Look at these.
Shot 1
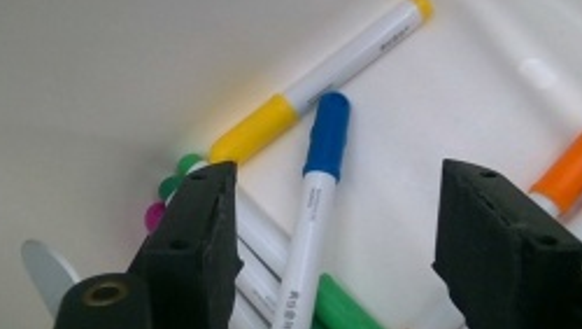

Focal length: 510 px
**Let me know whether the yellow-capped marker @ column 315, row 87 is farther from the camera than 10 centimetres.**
Yes.

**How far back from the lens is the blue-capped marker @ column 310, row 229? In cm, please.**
22.4

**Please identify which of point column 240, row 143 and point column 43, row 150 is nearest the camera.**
point column 43, row 150

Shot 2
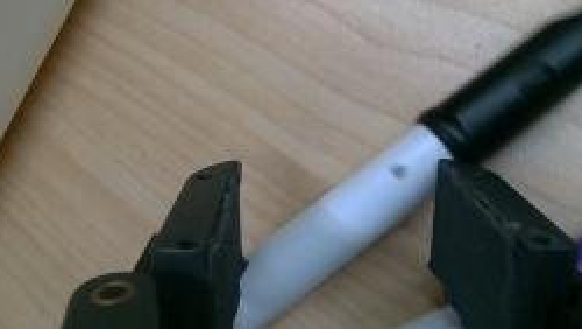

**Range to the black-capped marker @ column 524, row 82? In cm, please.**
10.9

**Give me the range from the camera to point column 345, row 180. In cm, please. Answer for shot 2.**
11.8

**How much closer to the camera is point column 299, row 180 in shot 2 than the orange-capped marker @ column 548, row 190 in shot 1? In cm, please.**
9.5

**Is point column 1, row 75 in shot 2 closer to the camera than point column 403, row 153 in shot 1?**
Yes.

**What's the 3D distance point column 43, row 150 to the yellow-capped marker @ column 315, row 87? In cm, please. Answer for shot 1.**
12.5

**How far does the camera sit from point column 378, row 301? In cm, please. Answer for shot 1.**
22.4

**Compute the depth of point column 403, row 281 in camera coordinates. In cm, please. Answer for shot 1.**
22.5

